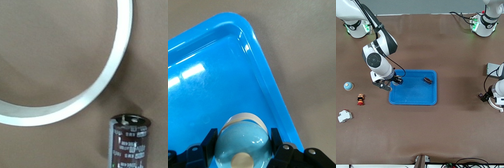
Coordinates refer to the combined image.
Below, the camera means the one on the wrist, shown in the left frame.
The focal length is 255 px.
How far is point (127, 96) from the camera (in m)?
0.199
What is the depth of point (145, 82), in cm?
19.4
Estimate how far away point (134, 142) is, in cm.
17.9
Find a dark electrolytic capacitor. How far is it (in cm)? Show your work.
Pixel: (128, 149)
Opposite edges: (108, 148), (147, 151)
Apparent size = sqrt((147 - 108)**2 + (151 - 148)**2) = 39 px
True size ~ 2.8 cm
Depth = focal length * true size / apparent size = 255 * 2.8 / 39 = 18.3 cm
